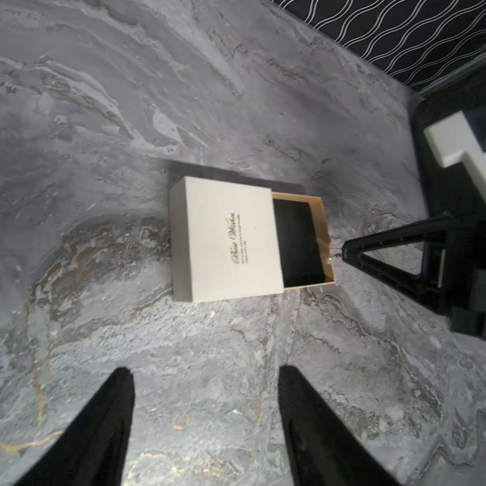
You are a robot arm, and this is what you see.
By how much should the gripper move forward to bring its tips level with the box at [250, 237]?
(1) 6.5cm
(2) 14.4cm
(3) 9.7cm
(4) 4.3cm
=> (2) 14.4cm
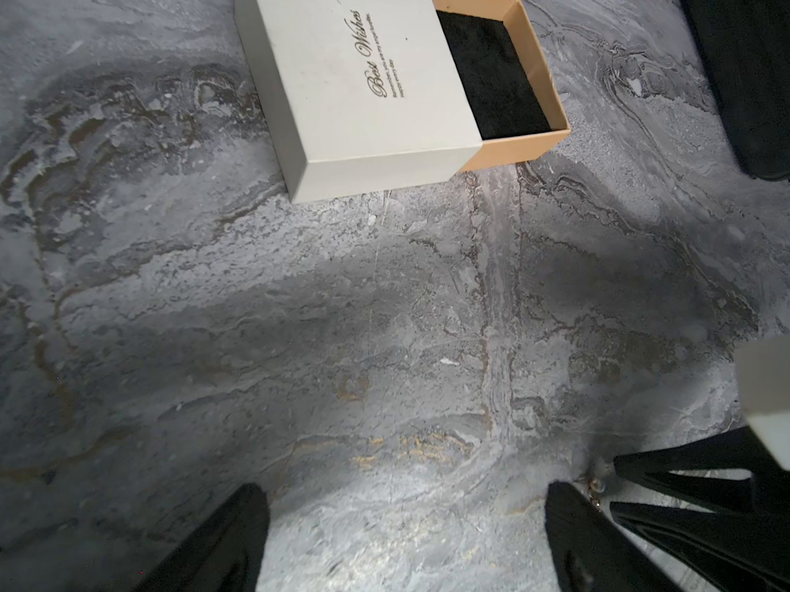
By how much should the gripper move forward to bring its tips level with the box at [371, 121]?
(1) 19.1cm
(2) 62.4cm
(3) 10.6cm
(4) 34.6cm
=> (3) 10.6cm
